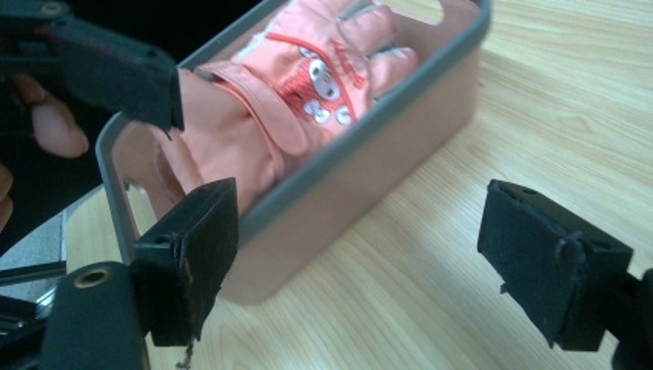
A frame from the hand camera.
Of the two, the point at (535,45) and the point at (408,142), which one is farther back?
The point at (535,45)
Of the two, the point at (422,25) and the pink bin at (370,164), which one is farther back?
The point at (422,25)
Of the two, the point at (453,148) and the point at (199,250), which one is farther back?
The point at (453,148)
